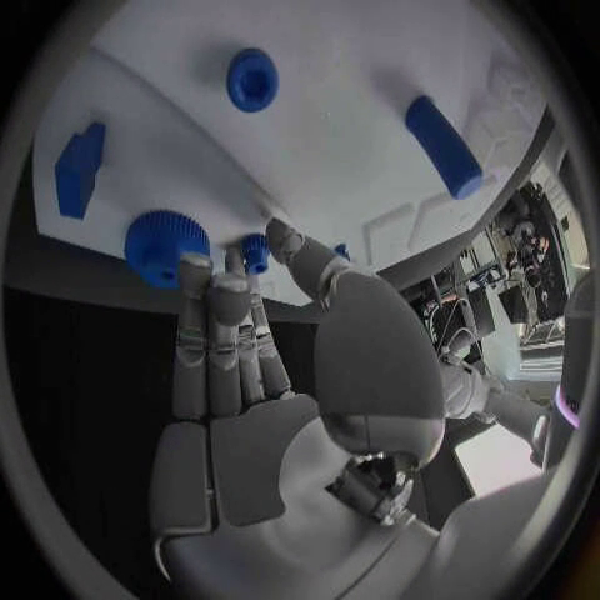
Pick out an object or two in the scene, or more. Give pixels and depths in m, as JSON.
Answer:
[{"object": "small blue knob", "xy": [255, 250], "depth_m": 0.119}, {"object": "blue gear", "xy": [166, 245], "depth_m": 0.081}]

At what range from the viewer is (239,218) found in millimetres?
104

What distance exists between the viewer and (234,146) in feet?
0.205

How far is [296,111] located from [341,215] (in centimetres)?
8.3

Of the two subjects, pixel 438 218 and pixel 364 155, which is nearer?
pixel 364 155

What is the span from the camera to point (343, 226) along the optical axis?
5.68 inches

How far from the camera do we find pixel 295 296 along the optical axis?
29.3 centimetres

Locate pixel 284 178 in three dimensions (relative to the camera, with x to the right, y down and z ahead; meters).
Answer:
(-0.006, -0.055, 0.086)

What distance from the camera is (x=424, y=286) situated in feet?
3.883

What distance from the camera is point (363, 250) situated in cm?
19.7

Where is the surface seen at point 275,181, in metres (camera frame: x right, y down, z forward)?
(-0.011, -0.054, 0.087)

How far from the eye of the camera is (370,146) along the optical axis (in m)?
0.073

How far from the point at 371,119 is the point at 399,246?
17.7 cm

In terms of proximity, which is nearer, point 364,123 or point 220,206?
point 364,123

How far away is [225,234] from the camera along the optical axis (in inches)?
4.48

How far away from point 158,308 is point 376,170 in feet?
0.913
